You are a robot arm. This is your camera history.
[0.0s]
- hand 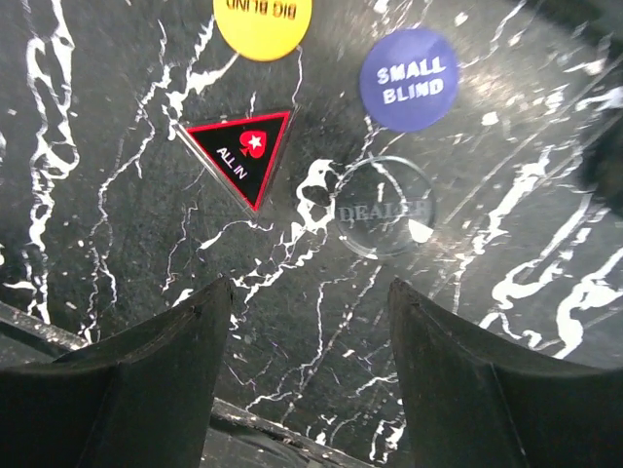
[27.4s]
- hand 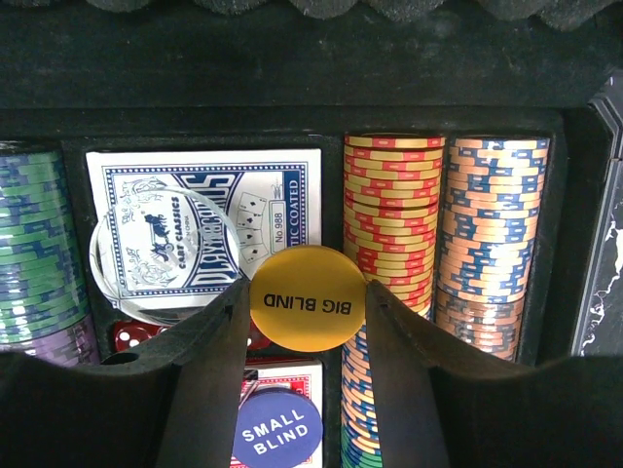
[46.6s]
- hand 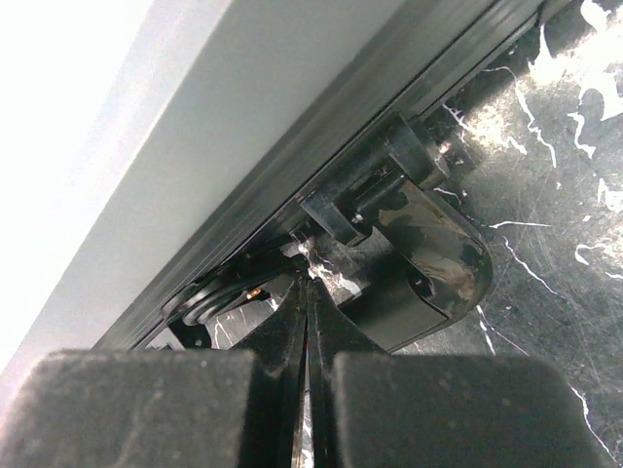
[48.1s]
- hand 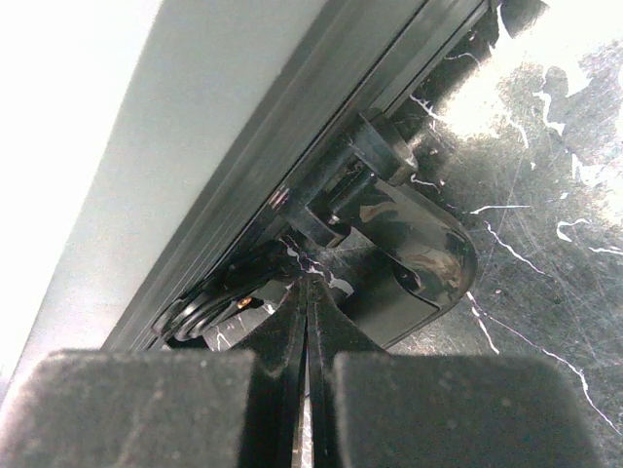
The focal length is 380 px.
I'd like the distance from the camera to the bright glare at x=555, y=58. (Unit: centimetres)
about 10.5 cm
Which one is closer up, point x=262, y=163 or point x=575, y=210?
point x=262, y=163
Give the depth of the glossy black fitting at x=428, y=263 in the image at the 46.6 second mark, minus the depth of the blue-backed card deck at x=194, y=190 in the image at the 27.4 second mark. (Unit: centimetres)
-4.0 cm
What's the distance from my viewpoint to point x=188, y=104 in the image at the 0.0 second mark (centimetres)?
about 20.7 cm
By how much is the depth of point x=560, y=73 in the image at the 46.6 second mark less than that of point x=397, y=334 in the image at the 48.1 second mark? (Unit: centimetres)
2.9 cm
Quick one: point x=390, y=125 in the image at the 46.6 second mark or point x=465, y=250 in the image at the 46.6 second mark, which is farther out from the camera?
point x=465, y=250 in the image at the 46.6 second mark
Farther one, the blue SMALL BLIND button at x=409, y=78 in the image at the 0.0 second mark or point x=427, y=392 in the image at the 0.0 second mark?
the blue SMALL BLIND button at x=409, y=78 in the image at the 0.0 second mark
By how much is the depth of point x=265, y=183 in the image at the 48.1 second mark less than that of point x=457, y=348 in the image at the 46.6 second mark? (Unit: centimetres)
6.2 cm
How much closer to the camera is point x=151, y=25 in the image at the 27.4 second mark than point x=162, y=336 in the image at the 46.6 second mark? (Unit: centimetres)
5.2 cm
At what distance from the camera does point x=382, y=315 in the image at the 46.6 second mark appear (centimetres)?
about 13.2 cm
